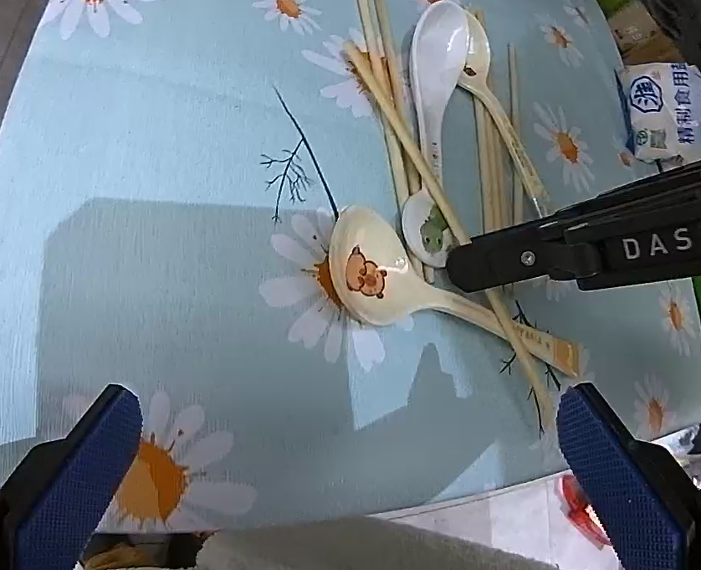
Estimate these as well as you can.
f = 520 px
(1) How much larger is the depth of the spot at x=630, y=373 than that of the spot at x=157, y=107, in inches?
Solution: The gap is 4.4 in.
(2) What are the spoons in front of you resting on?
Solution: The spoons are on a light blue tablecloth, among the chopsticks.
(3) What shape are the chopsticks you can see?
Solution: Long, thin and straight
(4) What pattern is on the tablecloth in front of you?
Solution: White daisies with orange centers
(5) the spot at x=330, y=10 or the white salt bag at x=671, y=115 nearer to camera
Solution: Going with the spot at x=330, y=10.
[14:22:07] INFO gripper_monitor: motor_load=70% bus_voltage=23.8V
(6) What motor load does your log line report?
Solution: 70%
(7) How far does the spot at x=523, y=367 lie from the point of view of this shot, in inches?
Solution: Depth: 8.8 in.
